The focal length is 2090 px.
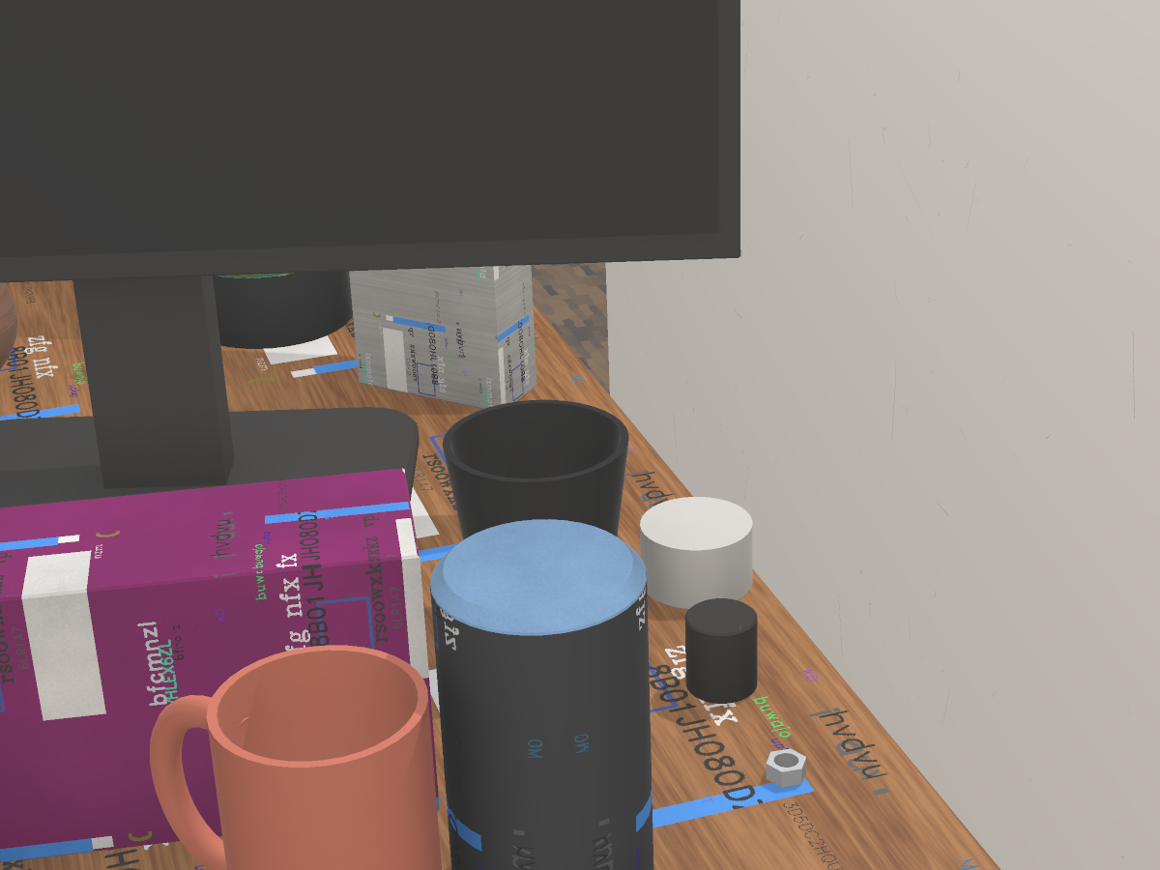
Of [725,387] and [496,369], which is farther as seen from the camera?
[725,387]

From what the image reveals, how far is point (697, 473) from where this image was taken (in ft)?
5.03

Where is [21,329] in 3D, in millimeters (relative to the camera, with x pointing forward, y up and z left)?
(1137, 57, 303)

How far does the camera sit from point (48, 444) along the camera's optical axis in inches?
38.70

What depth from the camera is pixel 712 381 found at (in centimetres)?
146.5

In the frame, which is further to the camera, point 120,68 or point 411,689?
point 120,68

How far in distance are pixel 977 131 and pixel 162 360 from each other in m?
0.41

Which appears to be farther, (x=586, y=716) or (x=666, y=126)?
(x=666, y=126)

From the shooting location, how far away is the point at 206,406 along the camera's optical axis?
92.2cm

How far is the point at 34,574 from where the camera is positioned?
0.68 metres

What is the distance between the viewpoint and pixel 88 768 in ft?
2.30

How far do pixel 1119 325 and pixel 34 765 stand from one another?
0.51 meters

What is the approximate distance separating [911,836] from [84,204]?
1.395 feet

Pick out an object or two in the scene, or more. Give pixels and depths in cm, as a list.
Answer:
- can [544,699]: 61.9 cm
- cap [696,551]: 83.4 cm

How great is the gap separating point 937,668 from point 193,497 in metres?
0.57

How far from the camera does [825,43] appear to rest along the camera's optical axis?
1186 millimetres

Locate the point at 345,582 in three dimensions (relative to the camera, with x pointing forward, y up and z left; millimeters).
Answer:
(685, -48, 77)

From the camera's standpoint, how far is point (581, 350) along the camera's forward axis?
3345mm
